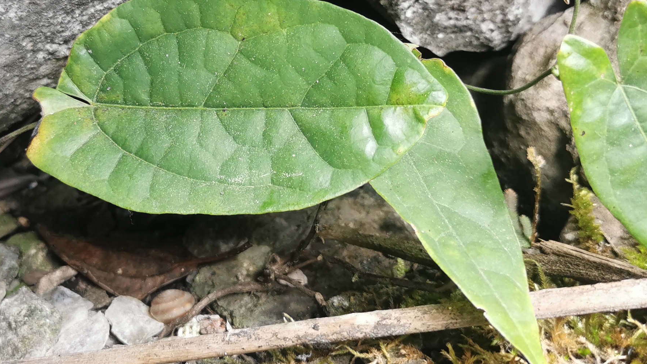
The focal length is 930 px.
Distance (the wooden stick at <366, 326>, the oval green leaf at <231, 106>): 5.2 centimetres
